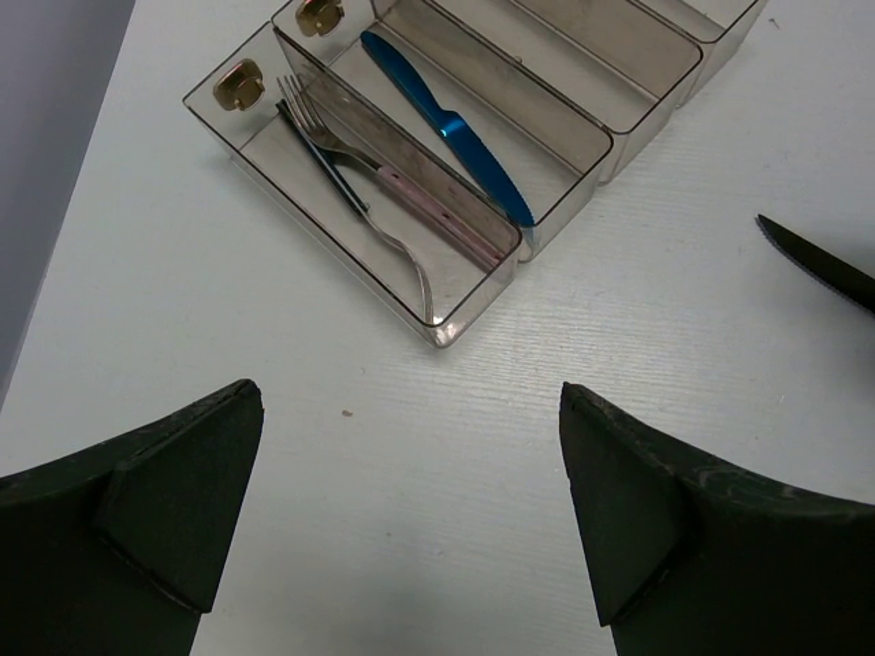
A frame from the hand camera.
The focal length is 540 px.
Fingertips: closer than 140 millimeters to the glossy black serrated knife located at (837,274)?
no

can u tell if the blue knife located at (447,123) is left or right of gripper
For the blue knife located at (447,123), it's right.

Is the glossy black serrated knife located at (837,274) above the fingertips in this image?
Yes.

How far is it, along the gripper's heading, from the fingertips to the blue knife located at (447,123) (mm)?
279 millimeters.

